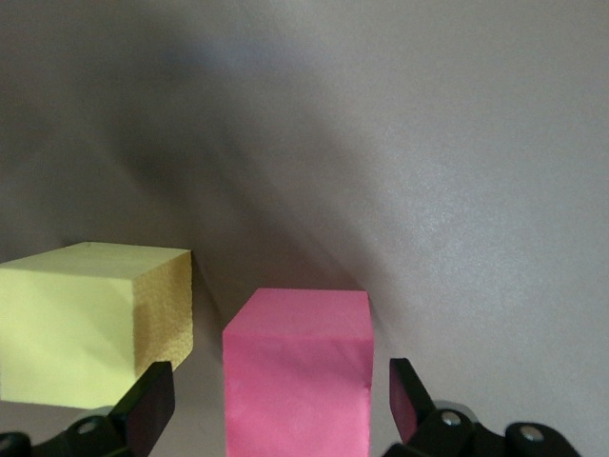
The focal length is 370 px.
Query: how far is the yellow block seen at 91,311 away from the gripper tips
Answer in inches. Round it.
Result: 3in
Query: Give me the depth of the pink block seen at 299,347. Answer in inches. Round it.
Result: 6in
